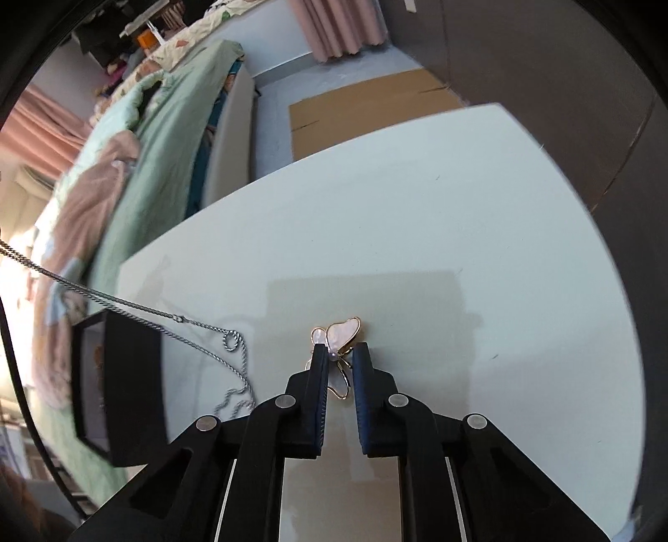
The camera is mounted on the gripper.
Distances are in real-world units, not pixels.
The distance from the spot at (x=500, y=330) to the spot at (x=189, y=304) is 8.1 inches.
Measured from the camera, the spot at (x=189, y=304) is 6.9 inches away.
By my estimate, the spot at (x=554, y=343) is 3.7 inches from the camera.
